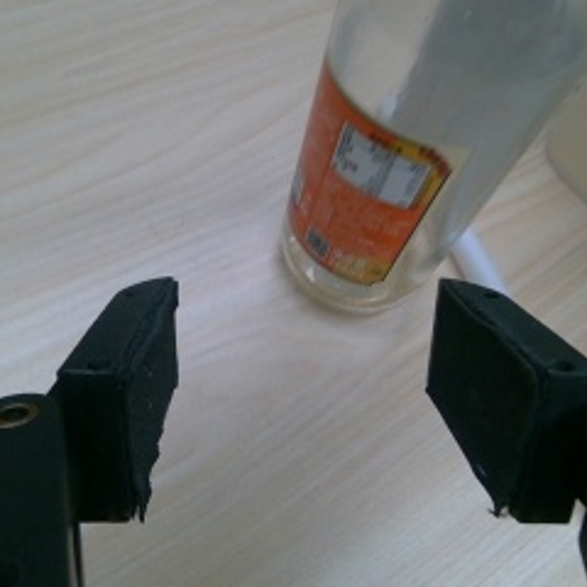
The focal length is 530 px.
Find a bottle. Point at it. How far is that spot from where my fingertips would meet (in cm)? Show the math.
Where the fingertips would meet: pixel (307, 329), depth ≈ 11.4 cm
Bottle: pixel (451, 72), depth ≈ 11.6 cm
Forward = object depth - fingertip depth = 11.6 - 11.4 = 0.2 cm
Right of the fingertips ≈ 3.2 cm
Down from the fingertips ≈ -5.6 cm
Distance = √(forward² + right² + down²) = √(0.2² + 3.2² + (-5.6)²) = 6.5 cm
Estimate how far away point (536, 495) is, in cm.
7.5
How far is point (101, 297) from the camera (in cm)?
20.7
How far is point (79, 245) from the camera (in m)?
0.216
